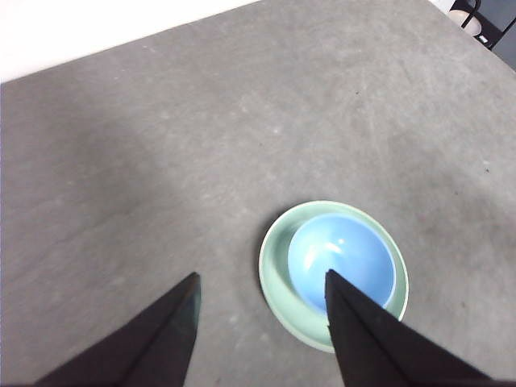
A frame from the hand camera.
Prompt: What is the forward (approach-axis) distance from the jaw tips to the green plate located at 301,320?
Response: 0.270 m

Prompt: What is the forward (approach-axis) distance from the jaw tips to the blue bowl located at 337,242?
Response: 0.347 m

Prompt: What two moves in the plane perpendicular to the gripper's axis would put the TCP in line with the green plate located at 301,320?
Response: Right 0.046 m and down 0.238 m

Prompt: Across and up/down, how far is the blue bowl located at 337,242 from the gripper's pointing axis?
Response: Right 0.101 m and down 0.169 m

